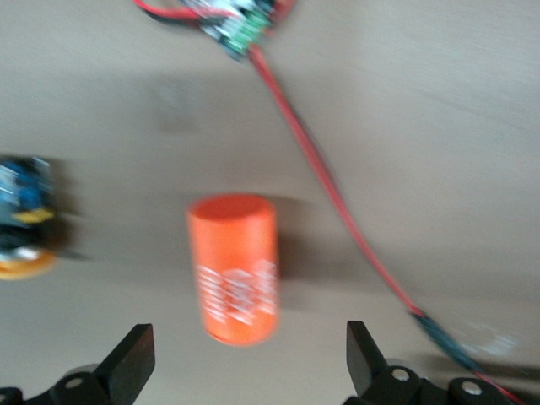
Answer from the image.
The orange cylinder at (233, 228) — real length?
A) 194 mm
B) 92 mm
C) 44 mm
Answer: B)
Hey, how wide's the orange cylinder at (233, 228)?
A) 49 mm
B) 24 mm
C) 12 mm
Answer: A)
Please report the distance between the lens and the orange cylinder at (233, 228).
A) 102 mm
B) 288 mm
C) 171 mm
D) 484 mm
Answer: C)
